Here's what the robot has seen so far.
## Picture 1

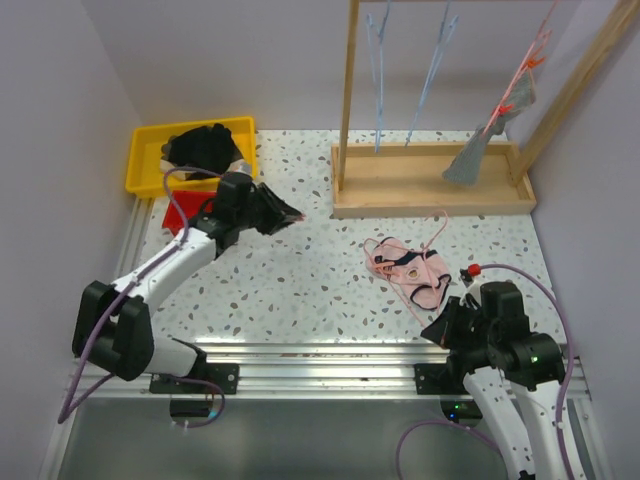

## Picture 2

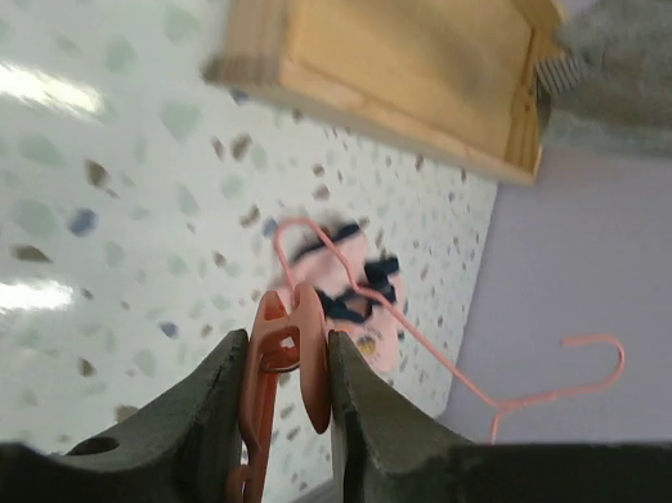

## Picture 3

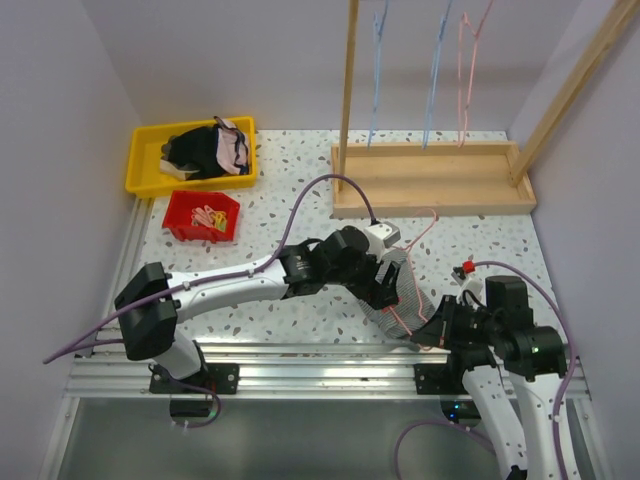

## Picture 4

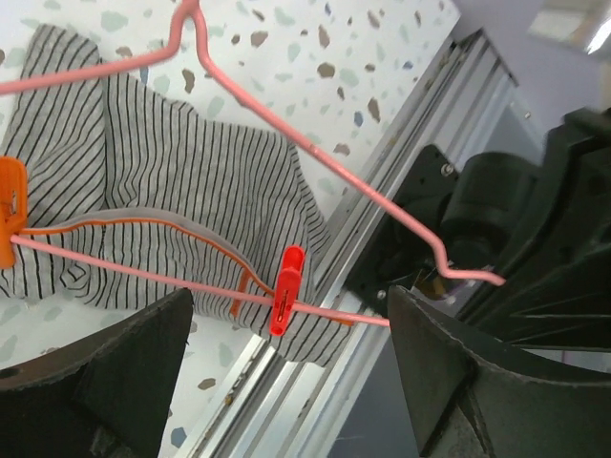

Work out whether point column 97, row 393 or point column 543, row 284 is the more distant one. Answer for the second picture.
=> Point column 543, row 284
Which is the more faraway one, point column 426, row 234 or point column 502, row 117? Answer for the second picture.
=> Point column 502, row 117
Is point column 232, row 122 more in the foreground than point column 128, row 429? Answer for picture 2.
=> No
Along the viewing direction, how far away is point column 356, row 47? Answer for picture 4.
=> 39.3 cm
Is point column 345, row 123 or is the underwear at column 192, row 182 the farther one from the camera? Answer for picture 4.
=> Point column 345, row 123
